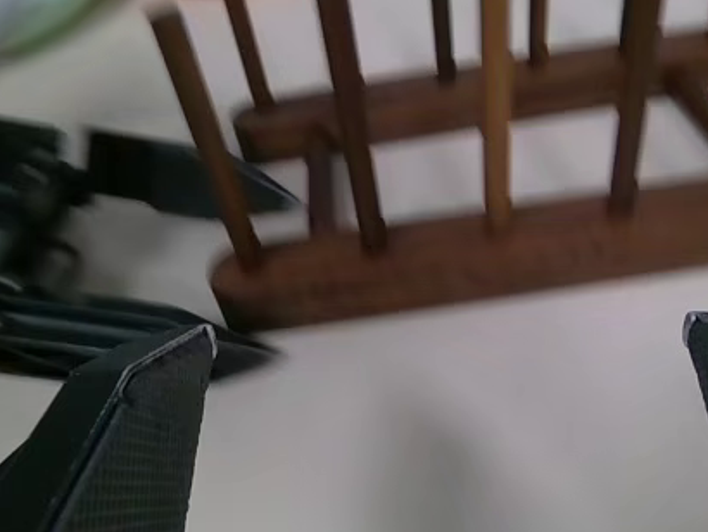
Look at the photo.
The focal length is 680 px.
**Question:** Pixel (323, 451) or pixel (206, 266), which one's closer? Answer in JSON.
**Answer:** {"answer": "pixel (323, 451)"}

**Question:** Give the 3D distance separating pixel (206, 266) and pixel (323, 451). Use millimetres. A rough figure will do. Answer in JSON.
**Answer:** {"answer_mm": 93}

**Question:** What's the camera depth reading for pixel (309, 349)? Use millimetres. A rough figure will do. Answer in JSON.
**Answer:** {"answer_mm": 213}

**Question:** If you measured straight from pixel (284, 391) to pixel (375, 443) with a ruler, what would you get? Use millimetres. A rough figure will do. Answer in JSON.
**Answer:** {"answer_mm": 35}

**Question:** From this vantage point, how far off is pixel (73, 446)? Use millimetres. A rough figure will do. Answer in JSON.
**Answer:** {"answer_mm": 65}

**Question:** Which sits closer to the camera, pixel (284, 391) or pixel (392, 494), in this frame? Answer in JSON.
**Answer:** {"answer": "pixel (392, 494)"}

**Question:** How far away does pixel (375, 443) sit from the point where this was shot? Use millimetres. A rough figure will do. Answer in JSON.
**Answer:** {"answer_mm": 183}

